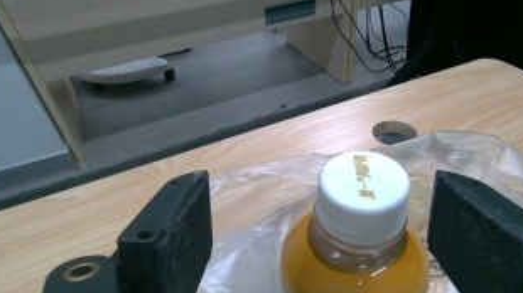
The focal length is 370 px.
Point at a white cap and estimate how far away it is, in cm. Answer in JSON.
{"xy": [365, 186], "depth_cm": 11.4}
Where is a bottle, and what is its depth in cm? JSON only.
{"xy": [355, 258], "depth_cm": 12.2}
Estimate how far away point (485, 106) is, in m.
0.443
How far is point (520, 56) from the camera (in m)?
1.267
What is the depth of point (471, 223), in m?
0.084
